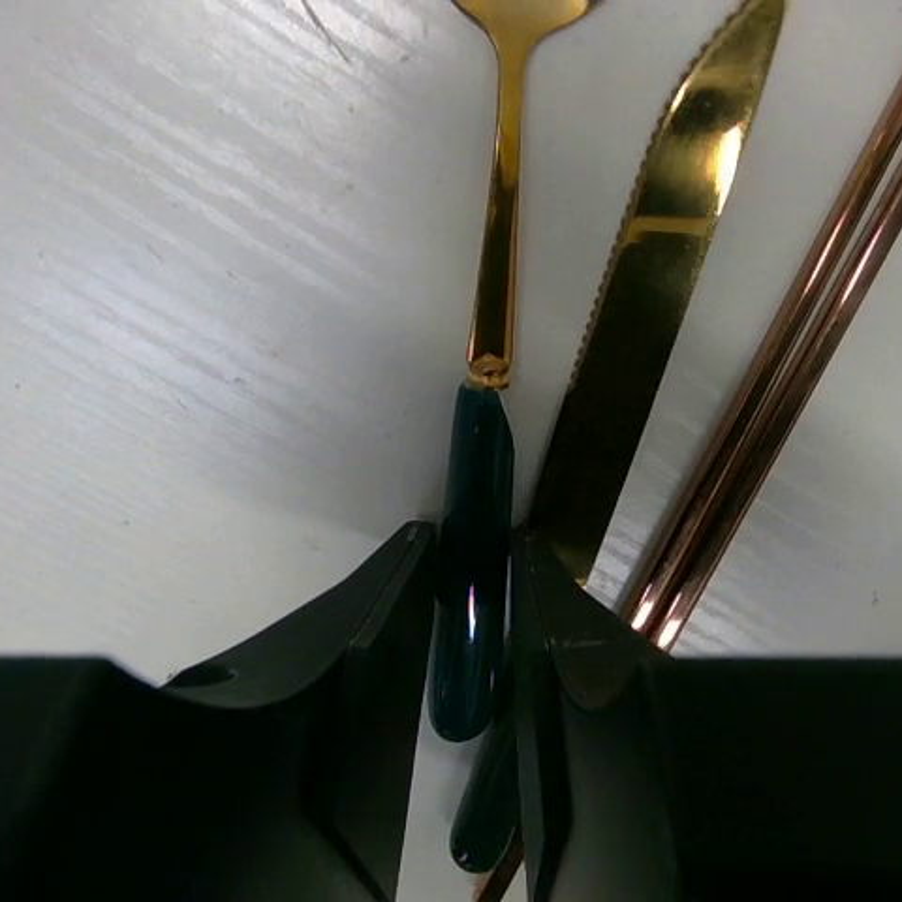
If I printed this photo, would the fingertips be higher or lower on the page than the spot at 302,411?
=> lower
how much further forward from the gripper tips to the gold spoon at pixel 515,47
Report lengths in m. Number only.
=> 0.039
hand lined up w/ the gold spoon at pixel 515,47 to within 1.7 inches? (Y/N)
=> N
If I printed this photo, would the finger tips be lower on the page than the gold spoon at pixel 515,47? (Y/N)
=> Y
